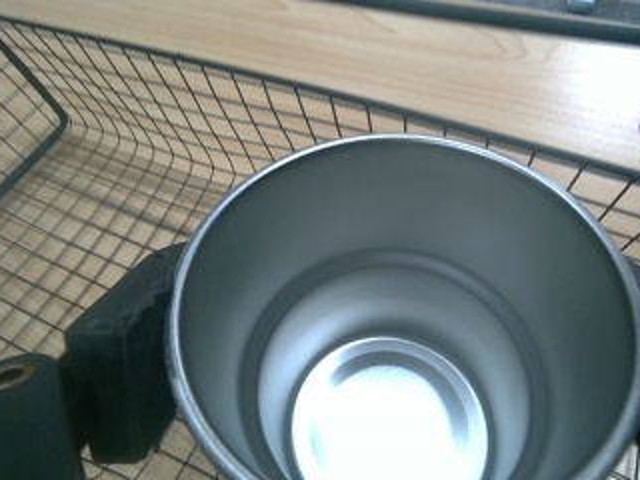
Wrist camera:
Prompt: Locate the steel cup with one point.
Response: (409, 321)

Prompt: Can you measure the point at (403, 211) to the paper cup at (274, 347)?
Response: No paper cup in view, so I can't say.

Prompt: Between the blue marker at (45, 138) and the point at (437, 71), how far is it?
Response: The camera can't see the blue marker from here.

